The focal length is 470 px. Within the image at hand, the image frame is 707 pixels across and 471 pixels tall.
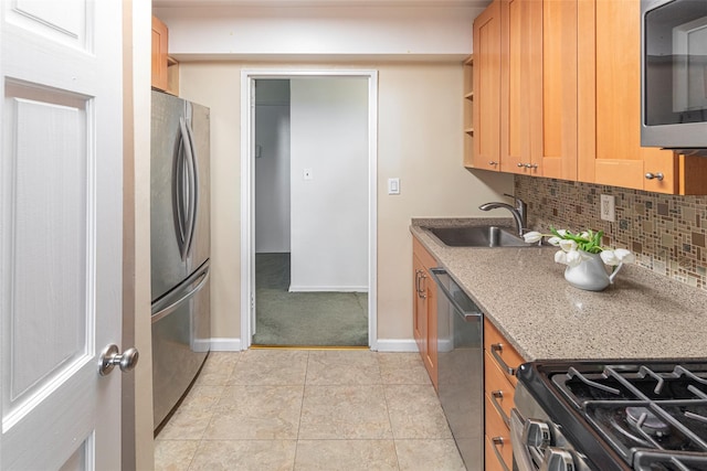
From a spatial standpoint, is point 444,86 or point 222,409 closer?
point 222,409

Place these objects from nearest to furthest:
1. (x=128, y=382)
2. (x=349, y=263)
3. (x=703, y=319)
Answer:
(x=128, y=382) → (x=703, y=319) → (x=349, y=263)

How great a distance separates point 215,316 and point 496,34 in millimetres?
2625

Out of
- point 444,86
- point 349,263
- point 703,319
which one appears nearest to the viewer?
point 703,319

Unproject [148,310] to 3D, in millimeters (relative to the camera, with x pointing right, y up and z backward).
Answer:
(-586, -215, -1355)

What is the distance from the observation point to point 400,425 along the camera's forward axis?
96.3 inches

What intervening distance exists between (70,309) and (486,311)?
3.79 ft

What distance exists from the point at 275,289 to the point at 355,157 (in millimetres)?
1646

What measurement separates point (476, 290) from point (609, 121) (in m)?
0.71

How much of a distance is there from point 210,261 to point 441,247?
1734 mm

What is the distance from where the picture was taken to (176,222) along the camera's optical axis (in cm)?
255

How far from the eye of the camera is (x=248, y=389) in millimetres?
2855

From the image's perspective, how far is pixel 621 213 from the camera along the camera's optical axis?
2.00 metres

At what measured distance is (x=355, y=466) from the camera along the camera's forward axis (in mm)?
2111

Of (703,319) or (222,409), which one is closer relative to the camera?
(703,319)

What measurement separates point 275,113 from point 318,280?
2.81m

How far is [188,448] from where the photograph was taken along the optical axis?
7.36 feet

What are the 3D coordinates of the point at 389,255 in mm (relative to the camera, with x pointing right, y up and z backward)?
(264, -146, -3482)

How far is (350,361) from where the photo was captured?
3.30m

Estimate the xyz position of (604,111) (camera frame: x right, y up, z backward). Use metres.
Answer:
(0.82, 0.40, -1.54)

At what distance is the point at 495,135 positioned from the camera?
8.93 feet

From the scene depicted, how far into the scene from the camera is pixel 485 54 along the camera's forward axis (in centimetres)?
286

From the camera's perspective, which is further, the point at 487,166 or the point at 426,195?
the point at 426,195
